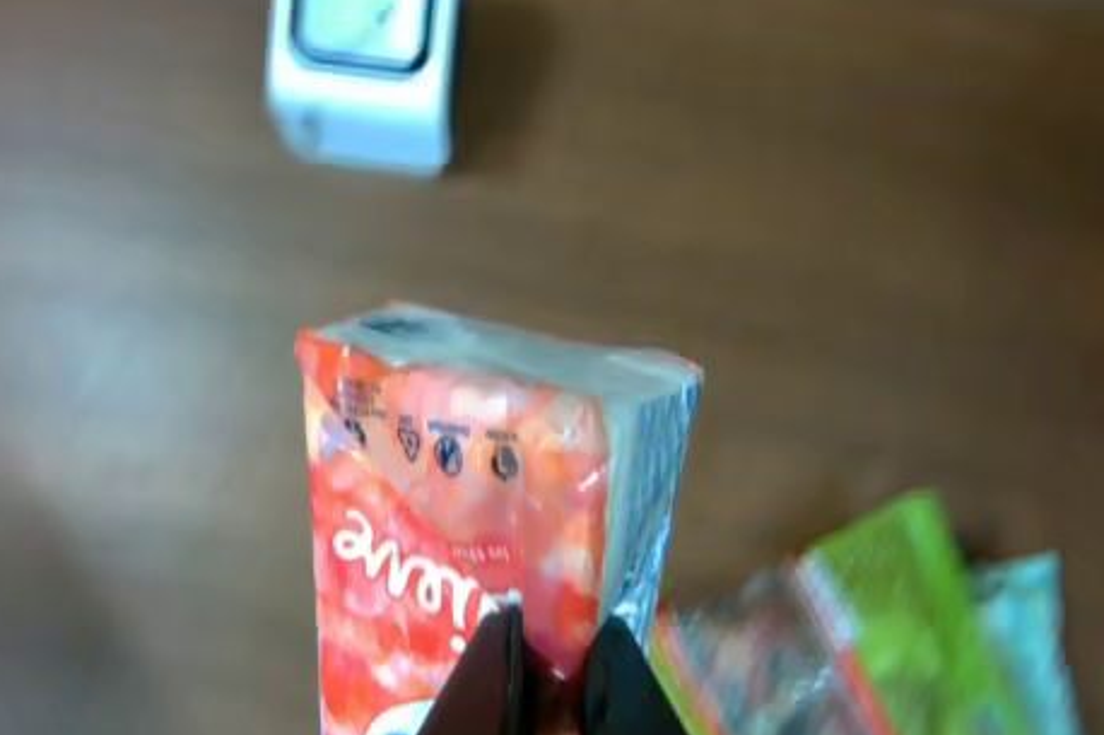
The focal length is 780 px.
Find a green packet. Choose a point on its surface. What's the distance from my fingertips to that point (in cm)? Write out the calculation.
Where the fingertips would meet: pixel (555, 651), depth ≈ 9.5 cm
Green packet: pixel (883, 574), depth ≈ 37.9 cm
Ahead = object depth − fingertip depth = 37.9 − 9.5 = 28.4 cm
Right of the fingertips ≈ 15.9 cm
Down from the fingertips ≈ 6.8 cm
Straight-line distance = √(ahead² + right² + down²) = √(28.4² + 15.9² + 6.8²) = 33.3 cm
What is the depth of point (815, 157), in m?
0.451
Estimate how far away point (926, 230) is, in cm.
44.5
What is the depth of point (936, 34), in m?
0.466
